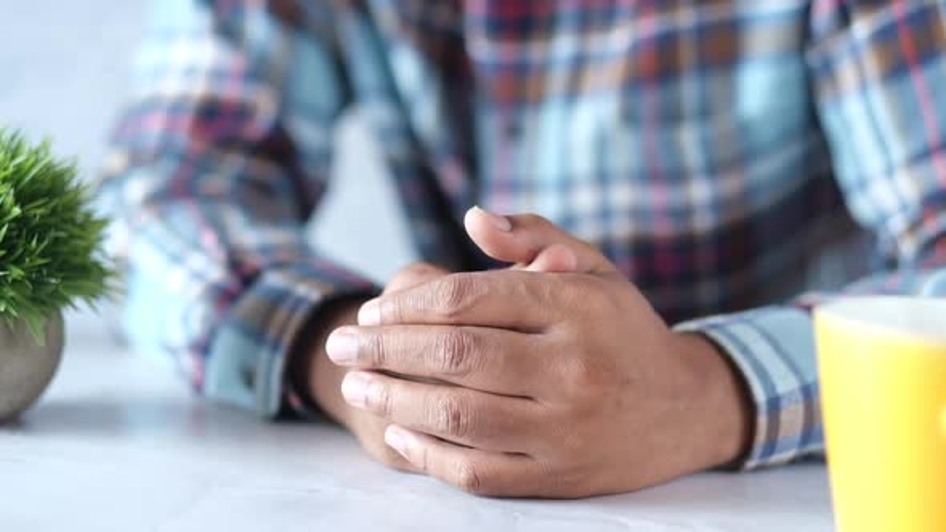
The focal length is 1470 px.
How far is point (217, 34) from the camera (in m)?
0.825
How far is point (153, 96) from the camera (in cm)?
83.1
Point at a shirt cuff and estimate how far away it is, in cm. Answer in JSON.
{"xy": [270, 334], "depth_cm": 65.4}
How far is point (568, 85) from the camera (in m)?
0.864
